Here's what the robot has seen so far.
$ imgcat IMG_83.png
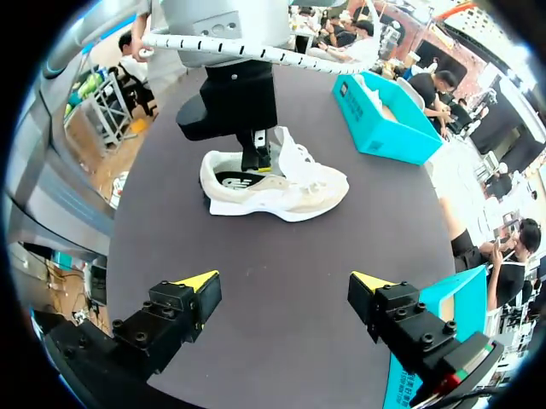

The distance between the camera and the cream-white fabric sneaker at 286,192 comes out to 0.29 metres.
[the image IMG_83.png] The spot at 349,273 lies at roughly 0.33 metres from the camera.
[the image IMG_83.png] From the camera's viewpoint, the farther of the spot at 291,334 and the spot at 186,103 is the spot at 291,334.
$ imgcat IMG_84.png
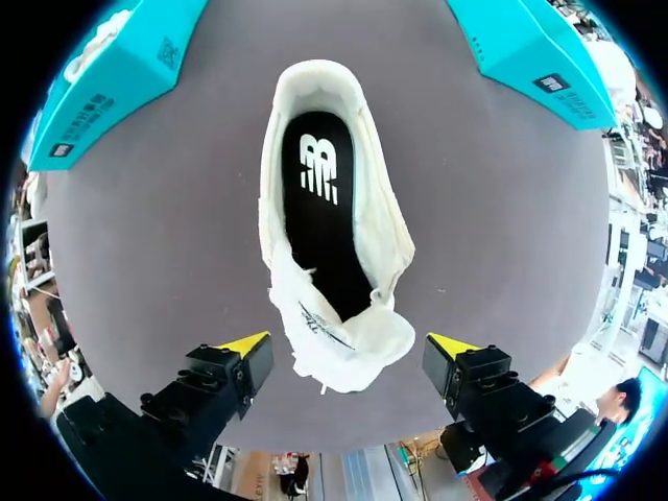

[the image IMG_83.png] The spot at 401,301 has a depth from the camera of 0.06 metres.
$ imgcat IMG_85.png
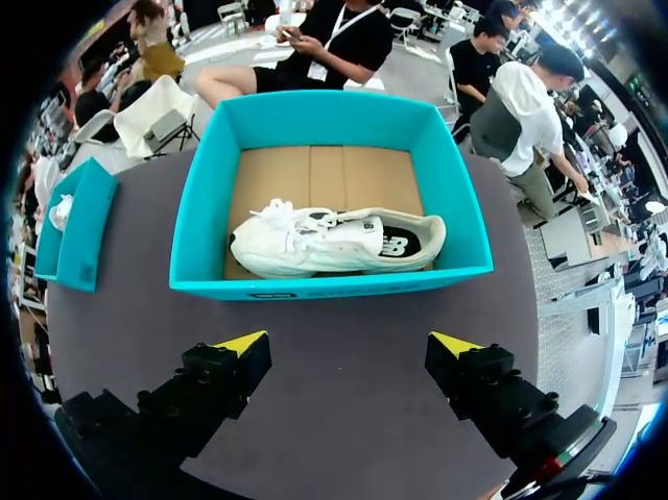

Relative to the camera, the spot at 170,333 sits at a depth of 0.27 metres.
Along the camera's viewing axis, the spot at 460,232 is 0.29 metres out.
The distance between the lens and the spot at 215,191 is 0.28 metres.
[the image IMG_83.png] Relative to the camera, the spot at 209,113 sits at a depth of 0.14 metres.
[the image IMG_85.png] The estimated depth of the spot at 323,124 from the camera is 0.34 metres.
